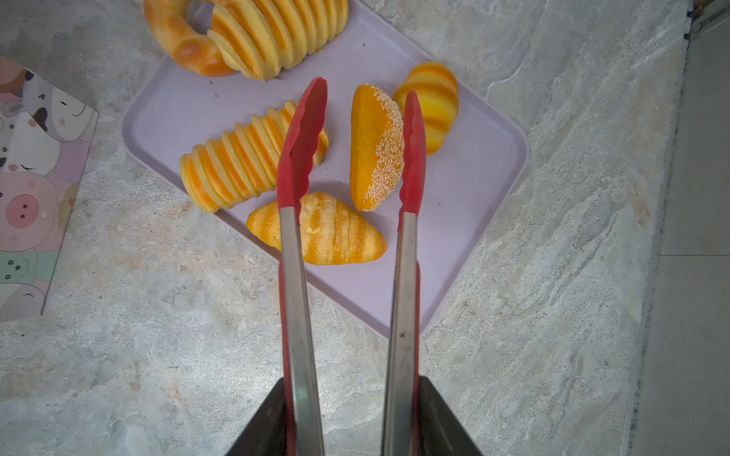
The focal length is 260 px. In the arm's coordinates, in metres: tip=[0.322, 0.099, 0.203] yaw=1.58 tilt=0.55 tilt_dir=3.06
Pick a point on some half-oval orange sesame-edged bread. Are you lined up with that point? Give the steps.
Half-oval orange sesame-edged bread: pixel (373, 150)
Spot straight below the gripper: (339, 310)
Offset right in the image ≈ 0.029 m
Offset up in the image ≈ 0.141 m
Image right, in the arm's axes = (cos(yaw), sin(yaw)) = (cos(1.58), sin(1.58)) = (-0.009, 1.000)
Image up, in the arm's axes = (-sin(yaw), cos(yaw)) = (-1.000, -0.009)
Move = offset right × image right + offset up × image up = 0.029 × (-0.009, 1.000) + 0.141 × (-1.000, -0.009) = (-0.141, 0.028) m
Goal = tip + move = (0.322, 0.099) + (-0.141, 0.028) = (0.181, 0.127) m
Length of the move = √((-0.141)² + 0.028²) = 0.144 m
Lined up (within 0.02 m)? 0.144 ≥ 0.02, so no
